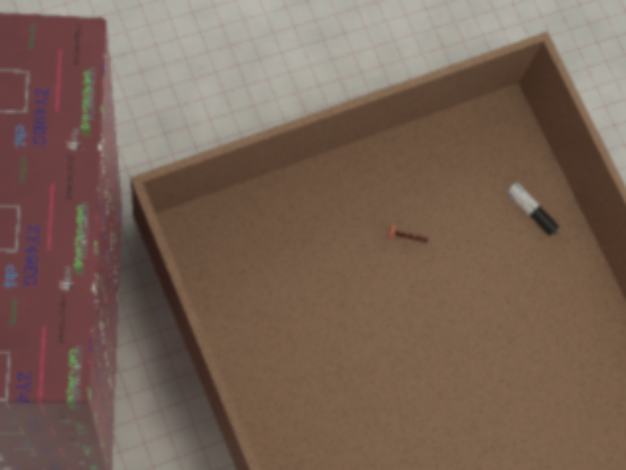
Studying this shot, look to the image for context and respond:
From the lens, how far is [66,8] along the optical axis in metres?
0.97

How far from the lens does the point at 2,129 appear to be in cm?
63.7

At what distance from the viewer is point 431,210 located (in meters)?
0.95

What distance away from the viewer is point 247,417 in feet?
2.93

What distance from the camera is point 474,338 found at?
3.038ft

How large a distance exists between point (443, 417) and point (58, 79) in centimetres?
38.5

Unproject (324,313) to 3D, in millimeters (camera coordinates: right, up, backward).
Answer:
(8, -52, -921)

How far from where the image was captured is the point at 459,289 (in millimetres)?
935

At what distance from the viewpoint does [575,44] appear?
1.01m

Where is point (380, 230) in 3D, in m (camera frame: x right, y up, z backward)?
(0.047, 0.003, -0.943)

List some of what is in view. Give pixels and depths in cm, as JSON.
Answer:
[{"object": "battery", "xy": [534, 210], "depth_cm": 94.8}, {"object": "box", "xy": [42, 251], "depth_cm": 62.2}]

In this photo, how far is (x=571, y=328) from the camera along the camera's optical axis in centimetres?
93.5
